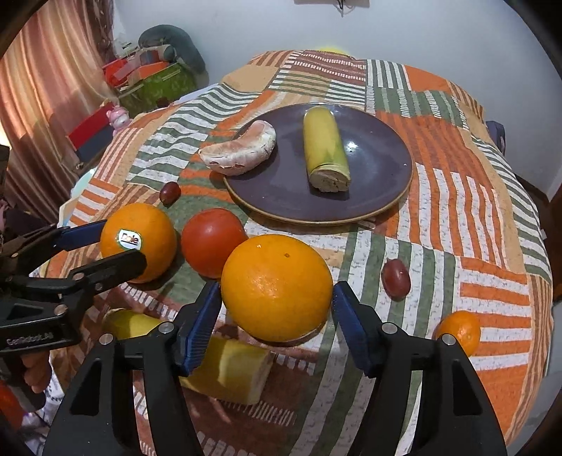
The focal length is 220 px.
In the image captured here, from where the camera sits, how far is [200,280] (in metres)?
0.152

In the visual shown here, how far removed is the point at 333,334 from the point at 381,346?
0.188 ft

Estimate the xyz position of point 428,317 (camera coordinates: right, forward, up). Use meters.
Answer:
(0.111, 0.120, -0.062)

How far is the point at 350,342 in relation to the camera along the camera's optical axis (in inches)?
3.23

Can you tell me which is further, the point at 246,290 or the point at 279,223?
the point at 279,223

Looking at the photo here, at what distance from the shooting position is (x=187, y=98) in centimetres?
77.1

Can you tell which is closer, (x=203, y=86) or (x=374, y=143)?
(x=374, y=143)

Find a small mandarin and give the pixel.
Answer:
(458, 333)

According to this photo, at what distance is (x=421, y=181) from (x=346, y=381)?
191 mm

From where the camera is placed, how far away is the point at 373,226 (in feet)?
0.532

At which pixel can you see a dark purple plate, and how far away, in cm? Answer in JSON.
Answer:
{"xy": [379, 168], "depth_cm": 18.9}

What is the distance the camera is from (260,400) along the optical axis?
0.097m

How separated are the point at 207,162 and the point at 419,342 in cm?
19.9

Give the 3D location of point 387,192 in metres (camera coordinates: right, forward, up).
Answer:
(0.094, 0.163, 0.033)

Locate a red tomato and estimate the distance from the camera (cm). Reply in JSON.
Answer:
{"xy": [213, 242], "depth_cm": 13.0}

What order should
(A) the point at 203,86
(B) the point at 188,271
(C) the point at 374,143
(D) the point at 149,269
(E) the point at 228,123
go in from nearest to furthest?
(D) the point at 149,269 < (B) the point at 188,271 < (C) the point at 374,143 < (E) the point at 228,123 < (A) the point at 203,86

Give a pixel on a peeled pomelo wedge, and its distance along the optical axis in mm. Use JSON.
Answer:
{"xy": [239, 153], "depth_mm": 188}

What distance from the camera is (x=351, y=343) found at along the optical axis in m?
0.081

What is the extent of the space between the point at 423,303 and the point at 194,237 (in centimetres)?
16.7

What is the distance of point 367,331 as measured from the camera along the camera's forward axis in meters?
0.072

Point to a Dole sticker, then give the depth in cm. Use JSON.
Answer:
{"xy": [138, 242], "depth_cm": 12.8}

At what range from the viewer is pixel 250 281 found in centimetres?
9.8
